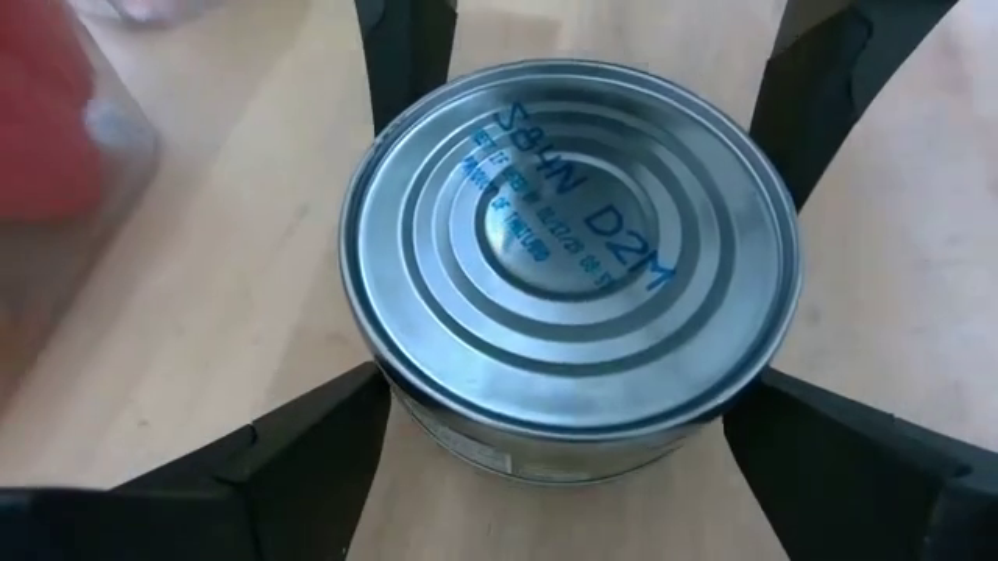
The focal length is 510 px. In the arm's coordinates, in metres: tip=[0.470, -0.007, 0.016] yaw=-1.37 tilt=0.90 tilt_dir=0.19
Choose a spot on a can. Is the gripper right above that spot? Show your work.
Can: pixel (569, 267)
Going straight down, the gripper lands at: (550, 374)
Offset right in the image ≈ 0.000 m
Offset up in the image ≈ 0.005 m
Image right, in the arm's axes = (cos(yaw), sin(yaw)) = (cos(-1.37), sin(-1.37)) = (0.199, -0.980)
Image up, in the arm's axes = (-sin(yaw), cos(yaw)) = (0.980, 0.199)
Move = offset right × image right + offset up × image up = 0.000 × (0.199, -0.980) + 0.005 × (0.980, 0.199) = (0.005, 0.001) m
Target = tip + move = (0.470, -0.007) + (0.005, 0.001) = (0.475, -0.006) m
Distance to move = √(0.005² + 0.001²) = 0.005 m
Lined up (within 0.02 m)? 0.005 < 0.02, so yes
